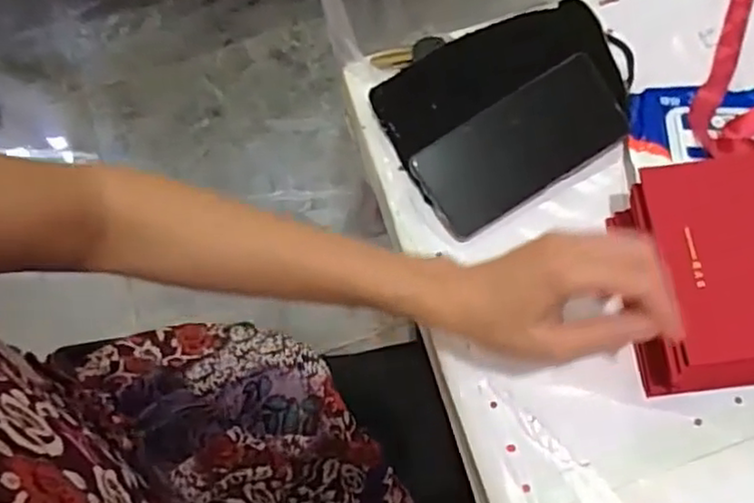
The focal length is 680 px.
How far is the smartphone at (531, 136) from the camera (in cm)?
52.5
